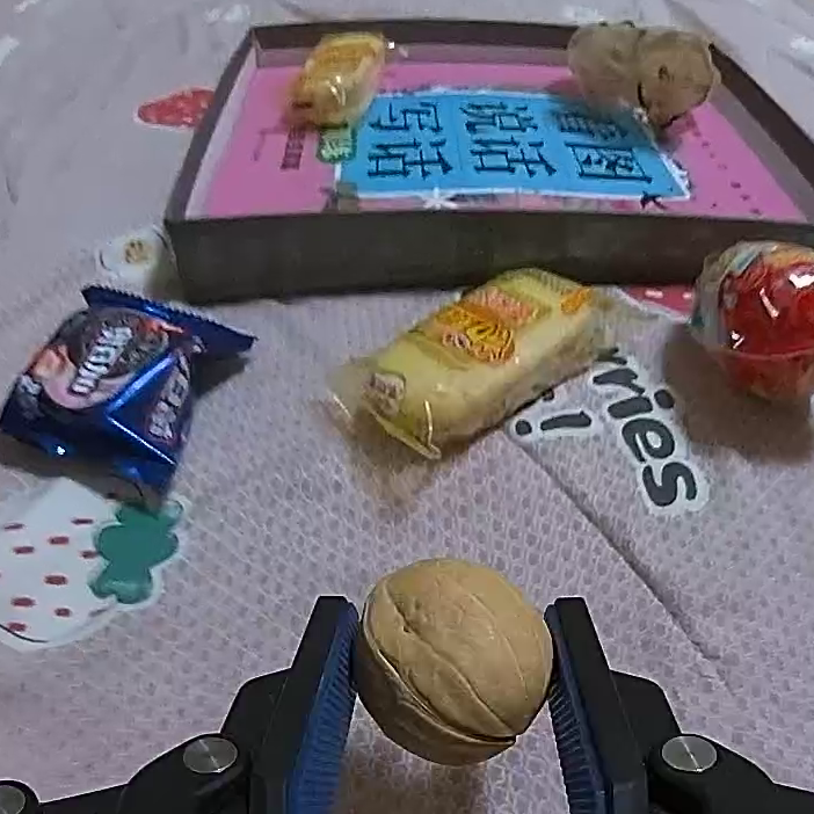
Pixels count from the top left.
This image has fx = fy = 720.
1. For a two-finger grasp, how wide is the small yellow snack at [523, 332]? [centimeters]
3.9 centimeters
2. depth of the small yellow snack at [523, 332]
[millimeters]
217 millimeters
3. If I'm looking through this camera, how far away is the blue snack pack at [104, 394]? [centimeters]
19.0 centimeters
